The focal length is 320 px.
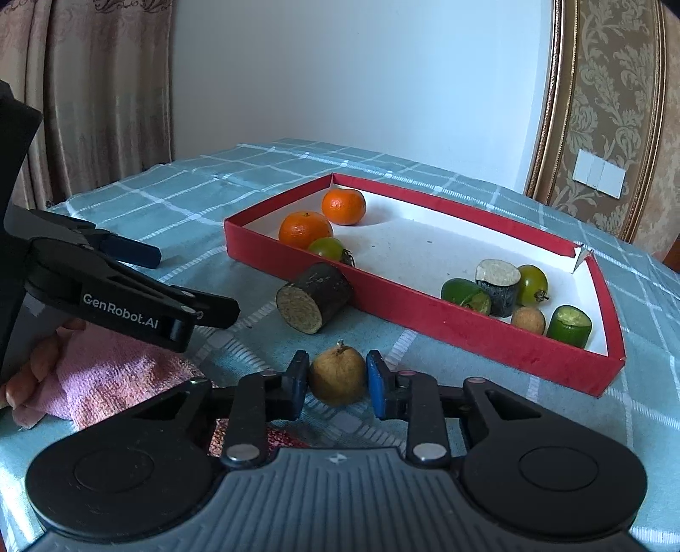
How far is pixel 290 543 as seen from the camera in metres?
0.034

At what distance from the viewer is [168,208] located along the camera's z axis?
0.343 metres

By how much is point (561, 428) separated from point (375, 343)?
0.454ft

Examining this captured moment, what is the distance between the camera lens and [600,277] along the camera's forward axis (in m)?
0.222

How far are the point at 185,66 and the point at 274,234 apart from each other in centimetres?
105.2

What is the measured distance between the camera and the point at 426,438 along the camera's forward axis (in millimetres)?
61

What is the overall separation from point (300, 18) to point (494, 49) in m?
0.564

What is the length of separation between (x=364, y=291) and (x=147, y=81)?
3.840ft

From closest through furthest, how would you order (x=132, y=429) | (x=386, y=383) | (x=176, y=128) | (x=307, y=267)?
(x=132, y=429) → (x=386, y=383) → (x=307, y=267) → (x=176, y=128)

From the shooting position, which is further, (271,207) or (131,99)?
(131,99)

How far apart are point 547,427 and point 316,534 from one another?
0.184 ft

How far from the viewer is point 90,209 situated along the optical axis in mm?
337

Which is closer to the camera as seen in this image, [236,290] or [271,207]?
[236,290]

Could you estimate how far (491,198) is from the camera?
18.85 inches

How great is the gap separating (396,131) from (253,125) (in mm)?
464

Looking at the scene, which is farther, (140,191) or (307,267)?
(140,191)

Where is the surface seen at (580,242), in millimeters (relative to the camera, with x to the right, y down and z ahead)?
(372, -62, 379)

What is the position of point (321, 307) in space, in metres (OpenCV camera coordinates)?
(-0.009, 0.014, 0.180)

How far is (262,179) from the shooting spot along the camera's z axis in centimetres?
43.9

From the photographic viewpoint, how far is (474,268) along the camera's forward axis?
27.2 centimetres

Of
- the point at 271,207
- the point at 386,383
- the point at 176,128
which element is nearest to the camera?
the point at 386,383

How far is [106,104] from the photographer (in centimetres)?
72.4

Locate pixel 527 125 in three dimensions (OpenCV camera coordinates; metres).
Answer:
(0.523, -0.435, 0.683)
